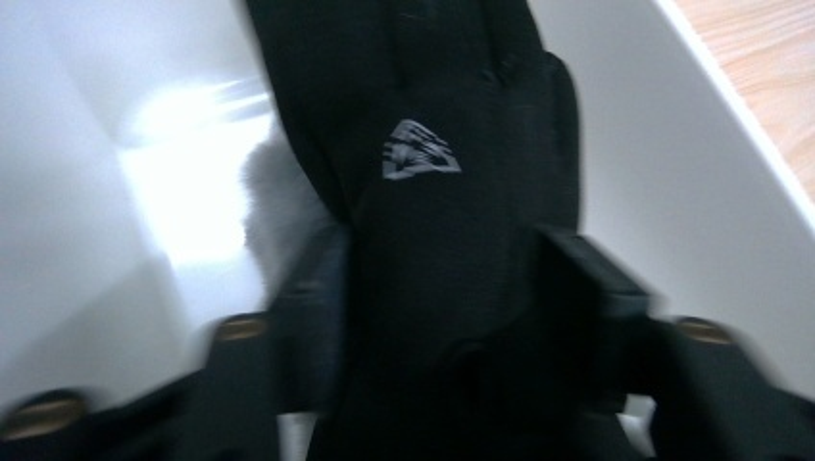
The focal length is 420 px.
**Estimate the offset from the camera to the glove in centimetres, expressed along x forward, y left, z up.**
(9.4, -0.6, -0.4)

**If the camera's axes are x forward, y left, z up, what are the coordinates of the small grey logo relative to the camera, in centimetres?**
(10.5, -0.3, 2.0)

